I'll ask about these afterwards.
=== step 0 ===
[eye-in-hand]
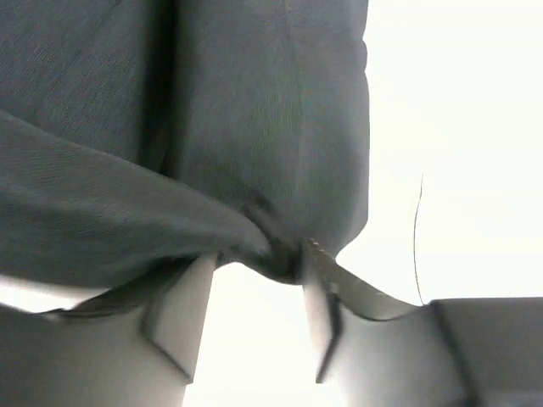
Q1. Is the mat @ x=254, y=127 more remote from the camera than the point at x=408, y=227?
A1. No.

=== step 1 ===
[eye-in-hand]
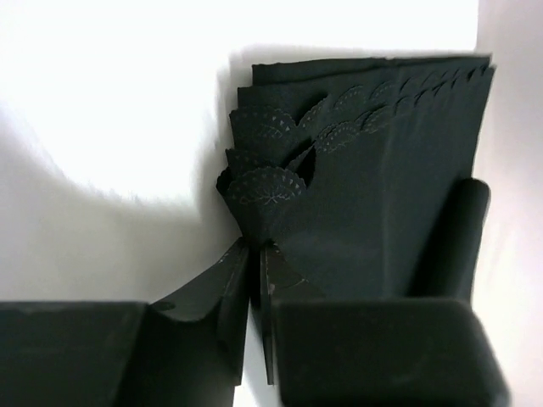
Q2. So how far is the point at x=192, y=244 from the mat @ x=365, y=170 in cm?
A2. 11.9 centimeters.

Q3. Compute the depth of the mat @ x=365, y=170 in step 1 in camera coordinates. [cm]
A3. 20.2 centimeters.

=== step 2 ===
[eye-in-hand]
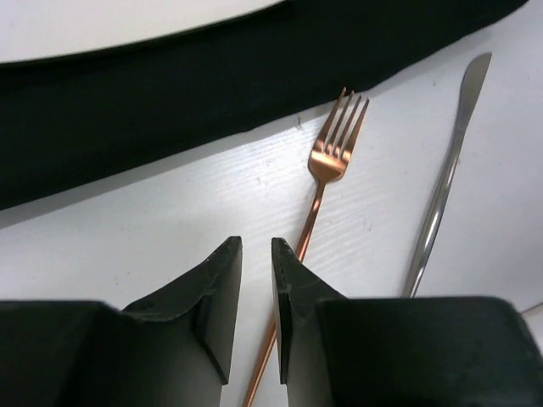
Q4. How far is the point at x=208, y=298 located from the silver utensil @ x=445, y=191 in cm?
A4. 20.7 centimeters.

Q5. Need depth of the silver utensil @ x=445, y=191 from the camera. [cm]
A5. 23.1 centimeters.

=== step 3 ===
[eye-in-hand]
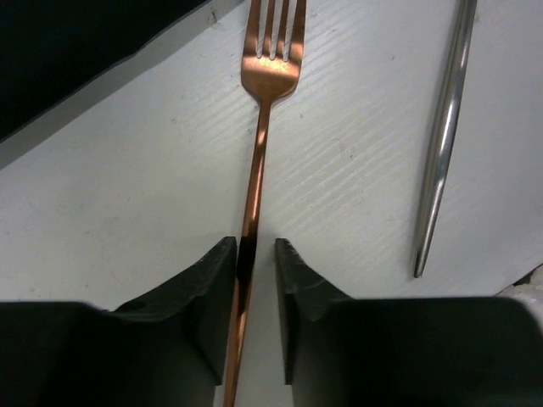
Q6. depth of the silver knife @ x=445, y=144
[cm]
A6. 15.0 centimeters.

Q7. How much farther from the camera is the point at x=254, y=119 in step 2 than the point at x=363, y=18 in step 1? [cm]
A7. 3.3 centimeters.

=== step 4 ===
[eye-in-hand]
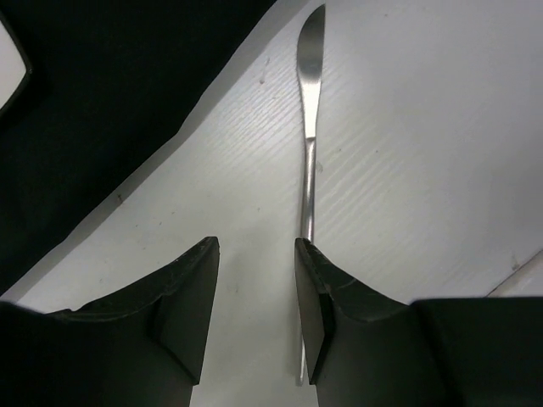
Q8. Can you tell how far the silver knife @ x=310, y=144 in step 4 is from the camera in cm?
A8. 18.9 centimeters.

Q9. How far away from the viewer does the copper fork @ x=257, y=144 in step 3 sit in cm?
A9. 14.8 centimeters.

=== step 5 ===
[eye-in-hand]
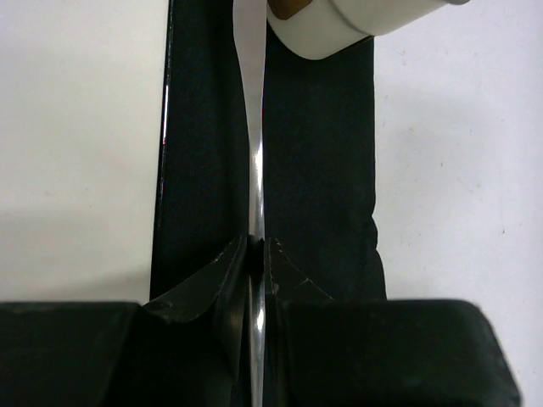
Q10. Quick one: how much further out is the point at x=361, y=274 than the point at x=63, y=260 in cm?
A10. 9.1 centimeters.

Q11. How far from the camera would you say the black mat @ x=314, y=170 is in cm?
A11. 19.9 centimeters.

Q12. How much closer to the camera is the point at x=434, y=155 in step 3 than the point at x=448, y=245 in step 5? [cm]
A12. 13.5 centimeters.

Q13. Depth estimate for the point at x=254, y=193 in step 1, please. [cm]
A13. 13.4 centimeters.

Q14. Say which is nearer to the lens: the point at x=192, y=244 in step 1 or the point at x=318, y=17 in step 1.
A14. The point at x=192, y=244 in step 1.

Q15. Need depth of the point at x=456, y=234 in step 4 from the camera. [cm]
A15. 18.6 centimeters.

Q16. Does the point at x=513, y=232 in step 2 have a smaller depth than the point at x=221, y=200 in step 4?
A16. No.

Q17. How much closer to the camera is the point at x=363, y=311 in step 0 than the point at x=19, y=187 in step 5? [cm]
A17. 5.3 centimeters.

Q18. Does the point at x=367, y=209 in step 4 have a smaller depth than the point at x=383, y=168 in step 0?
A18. Yes.

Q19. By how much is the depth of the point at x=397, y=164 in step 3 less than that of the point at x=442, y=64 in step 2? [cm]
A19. 9.3 centimeters.

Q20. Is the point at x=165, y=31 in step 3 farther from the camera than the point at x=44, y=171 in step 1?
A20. Yes.

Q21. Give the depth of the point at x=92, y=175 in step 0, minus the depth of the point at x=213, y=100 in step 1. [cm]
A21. -2.5 centimeters.

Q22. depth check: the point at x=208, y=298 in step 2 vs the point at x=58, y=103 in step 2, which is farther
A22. The point at x=58, y=103 in step 2.

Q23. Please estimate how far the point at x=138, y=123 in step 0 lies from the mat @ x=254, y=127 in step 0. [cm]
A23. 4.6 centimeters.

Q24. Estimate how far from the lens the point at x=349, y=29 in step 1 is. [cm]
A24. 17.2 centimeters.

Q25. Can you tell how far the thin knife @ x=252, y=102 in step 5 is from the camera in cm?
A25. 16.4 centimeters.

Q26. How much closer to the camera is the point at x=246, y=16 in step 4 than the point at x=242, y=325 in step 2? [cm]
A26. 3.1 centimeters.

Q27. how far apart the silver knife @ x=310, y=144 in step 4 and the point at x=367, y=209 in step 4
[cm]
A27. 4.9 centimeters.

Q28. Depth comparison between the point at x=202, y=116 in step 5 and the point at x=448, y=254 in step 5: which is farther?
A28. The point at x=448, y=254 in step 5.

